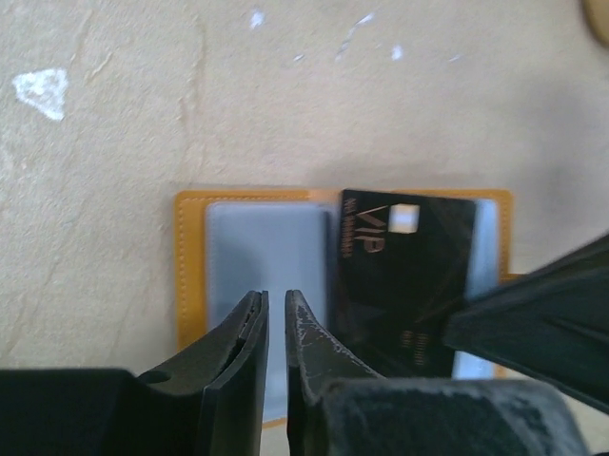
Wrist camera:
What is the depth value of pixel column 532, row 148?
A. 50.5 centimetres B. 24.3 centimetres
B
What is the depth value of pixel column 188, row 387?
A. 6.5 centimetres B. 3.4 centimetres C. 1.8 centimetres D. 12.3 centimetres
A
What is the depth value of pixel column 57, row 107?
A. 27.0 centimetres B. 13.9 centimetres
B
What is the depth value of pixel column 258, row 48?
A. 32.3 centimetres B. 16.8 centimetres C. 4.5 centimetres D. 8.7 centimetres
B
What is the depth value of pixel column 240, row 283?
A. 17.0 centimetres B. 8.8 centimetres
A
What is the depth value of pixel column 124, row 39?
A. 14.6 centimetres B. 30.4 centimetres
A
